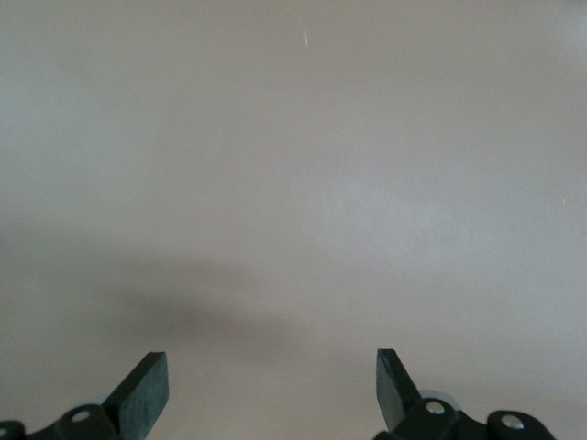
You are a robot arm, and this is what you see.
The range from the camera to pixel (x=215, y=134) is 0.34 m.
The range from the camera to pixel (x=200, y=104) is 0.34 m.
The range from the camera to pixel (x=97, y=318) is 0.33 m.
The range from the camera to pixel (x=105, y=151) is 0.33 m.
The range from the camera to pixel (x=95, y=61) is 0.33 m.
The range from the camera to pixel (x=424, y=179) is 0.36 m.
